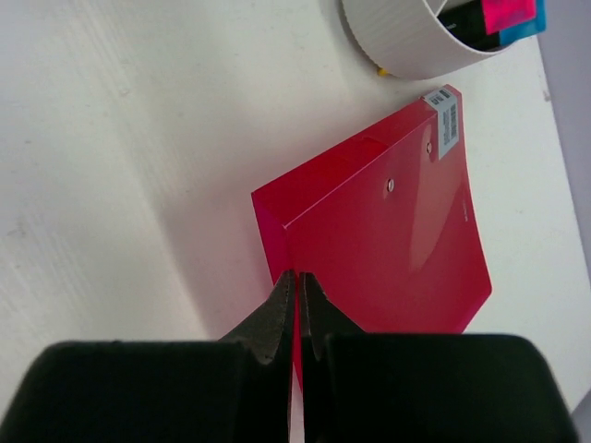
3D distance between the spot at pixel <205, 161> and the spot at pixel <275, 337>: 21.3 centimetres
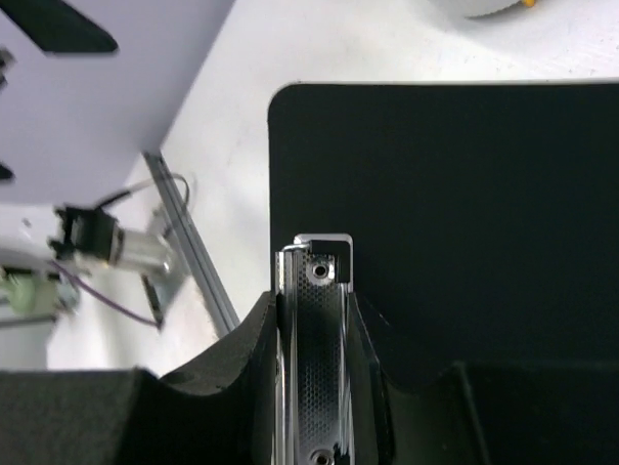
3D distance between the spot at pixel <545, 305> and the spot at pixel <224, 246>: 46.0 centimetres
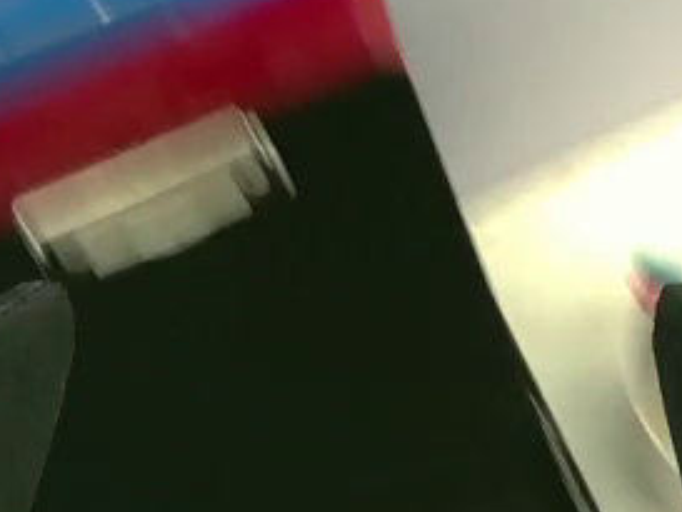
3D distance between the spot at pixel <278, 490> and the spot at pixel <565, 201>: 32.6 centimetres
